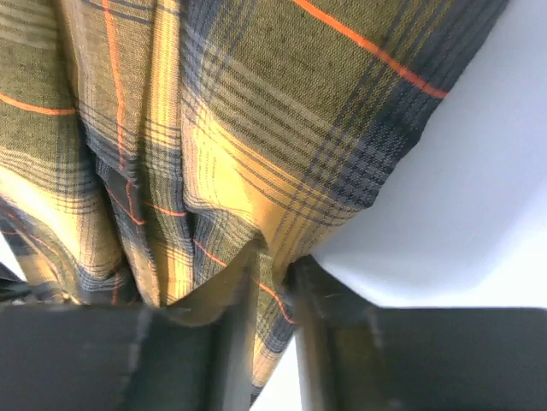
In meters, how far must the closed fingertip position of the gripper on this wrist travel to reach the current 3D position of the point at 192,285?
0.057

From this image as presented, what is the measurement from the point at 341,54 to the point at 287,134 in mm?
25

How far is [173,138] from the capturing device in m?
0.124

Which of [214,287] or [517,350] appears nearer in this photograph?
[517,350]

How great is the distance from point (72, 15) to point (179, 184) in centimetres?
6.7

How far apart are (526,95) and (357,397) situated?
8.8 centimetres

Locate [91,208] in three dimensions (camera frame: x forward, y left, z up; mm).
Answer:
(166, 89, -2)

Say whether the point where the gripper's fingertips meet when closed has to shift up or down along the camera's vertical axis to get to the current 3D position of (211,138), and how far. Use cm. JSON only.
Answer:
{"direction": "up", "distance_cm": 3.8}

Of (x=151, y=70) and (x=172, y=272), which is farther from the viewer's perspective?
(x=172, y=272)

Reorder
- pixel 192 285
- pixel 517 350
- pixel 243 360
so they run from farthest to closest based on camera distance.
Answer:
pixel 192 285 → pixel 243 360 → pixel 517 350

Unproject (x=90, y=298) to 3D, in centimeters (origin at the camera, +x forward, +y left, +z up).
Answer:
(21.6, 11.7, -6.1)

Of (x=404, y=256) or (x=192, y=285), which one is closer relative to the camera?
(x=404, y=256)

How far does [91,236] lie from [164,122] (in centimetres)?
9.2

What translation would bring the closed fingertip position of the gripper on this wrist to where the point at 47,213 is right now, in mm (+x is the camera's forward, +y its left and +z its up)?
(19, 111, 12)

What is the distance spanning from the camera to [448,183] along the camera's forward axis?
11.0 centimetres

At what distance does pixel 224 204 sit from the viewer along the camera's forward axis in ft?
0.421

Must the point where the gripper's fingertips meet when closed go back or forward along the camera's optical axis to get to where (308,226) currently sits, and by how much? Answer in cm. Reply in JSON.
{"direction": "back", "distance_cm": 3.8}

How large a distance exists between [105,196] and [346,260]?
120 mm

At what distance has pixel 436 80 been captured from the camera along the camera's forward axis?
8.3cm

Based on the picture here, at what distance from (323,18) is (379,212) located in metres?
0.072

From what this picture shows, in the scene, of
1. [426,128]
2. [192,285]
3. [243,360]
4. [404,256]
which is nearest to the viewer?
[243,360]

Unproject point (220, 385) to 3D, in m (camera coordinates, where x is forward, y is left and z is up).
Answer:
(0.061, 0.009, -0.033)

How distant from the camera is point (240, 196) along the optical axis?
0.119 m

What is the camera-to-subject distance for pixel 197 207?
141 millimetres

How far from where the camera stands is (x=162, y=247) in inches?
6.71

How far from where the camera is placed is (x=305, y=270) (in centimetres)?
10.7

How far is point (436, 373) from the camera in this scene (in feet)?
0.103
